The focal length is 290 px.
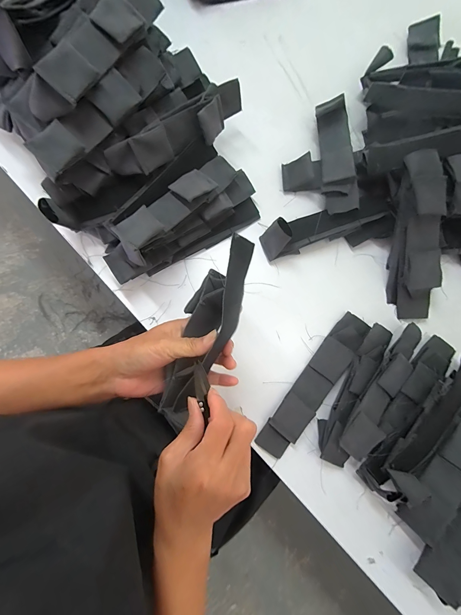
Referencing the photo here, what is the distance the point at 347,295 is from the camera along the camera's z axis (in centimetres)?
44.1

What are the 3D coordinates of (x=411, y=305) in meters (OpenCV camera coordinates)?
(0.273, -0.004, 0.436)

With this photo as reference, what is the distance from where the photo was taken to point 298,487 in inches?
15.35

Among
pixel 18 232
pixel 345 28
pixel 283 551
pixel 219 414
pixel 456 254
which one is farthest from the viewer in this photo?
pixel 18 232

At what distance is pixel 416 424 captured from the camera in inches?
14.91

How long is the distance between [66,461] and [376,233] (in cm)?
46.8

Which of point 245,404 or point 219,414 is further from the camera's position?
point 245,404

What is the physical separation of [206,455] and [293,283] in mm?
296

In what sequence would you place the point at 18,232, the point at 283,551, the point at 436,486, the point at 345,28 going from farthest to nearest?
the point at 18,232, the point at 283,551, the point at 345,28, the point at 436,486

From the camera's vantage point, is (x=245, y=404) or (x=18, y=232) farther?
(x=18, y=232)

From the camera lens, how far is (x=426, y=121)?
1.385 ft

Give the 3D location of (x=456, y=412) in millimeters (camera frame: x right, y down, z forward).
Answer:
(312, 145, 397)

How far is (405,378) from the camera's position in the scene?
0.401 metres

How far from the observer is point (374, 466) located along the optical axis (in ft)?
1.242

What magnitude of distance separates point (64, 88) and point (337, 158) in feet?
1.207

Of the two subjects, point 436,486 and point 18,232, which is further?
point 18,232

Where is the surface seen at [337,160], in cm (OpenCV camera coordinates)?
(16.2, -22.2, 43.6)

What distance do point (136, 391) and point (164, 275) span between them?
213 millimetres

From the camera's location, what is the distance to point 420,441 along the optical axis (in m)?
0.378

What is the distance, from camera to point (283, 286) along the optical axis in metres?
0.443

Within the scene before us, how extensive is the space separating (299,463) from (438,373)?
23.4 centimetres

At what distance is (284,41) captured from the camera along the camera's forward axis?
0.535 m

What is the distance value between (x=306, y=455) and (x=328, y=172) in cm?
41.2
